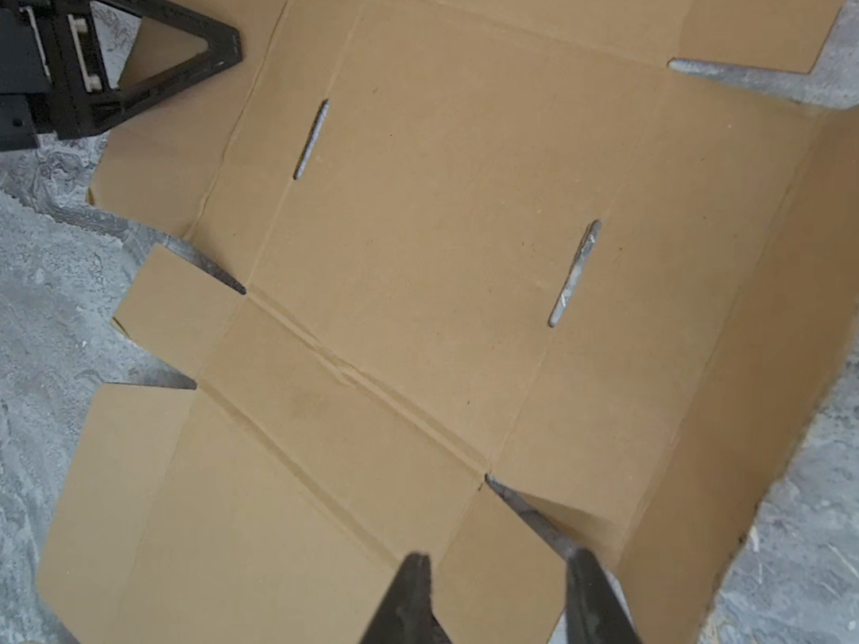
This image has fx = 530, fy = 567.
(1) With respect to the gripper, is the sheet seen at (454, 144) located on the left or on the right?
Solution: Left, judging by the image.
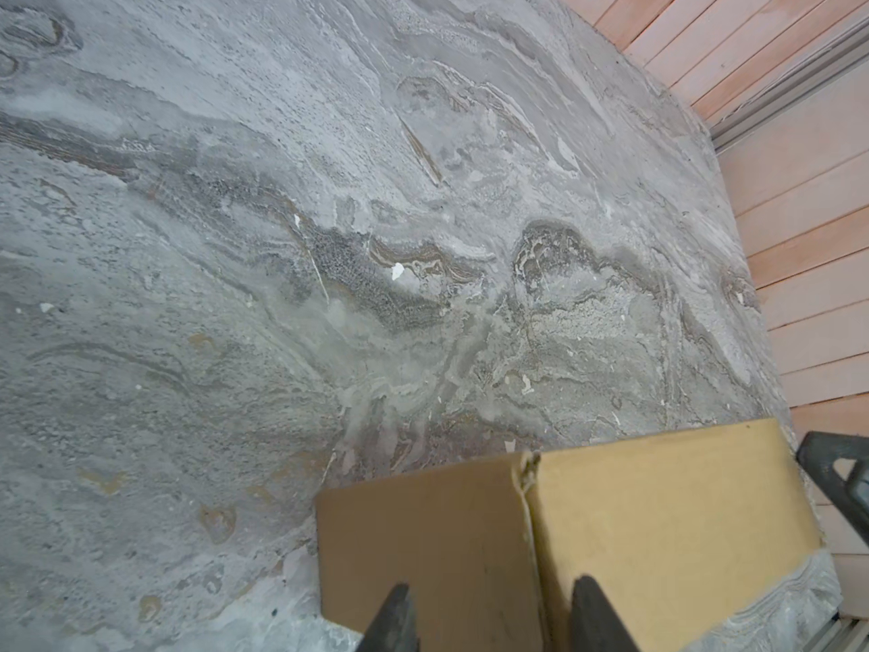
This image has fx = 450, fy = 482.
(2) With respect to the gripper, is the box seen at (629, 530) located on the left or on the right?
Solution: Right, judging by the image.
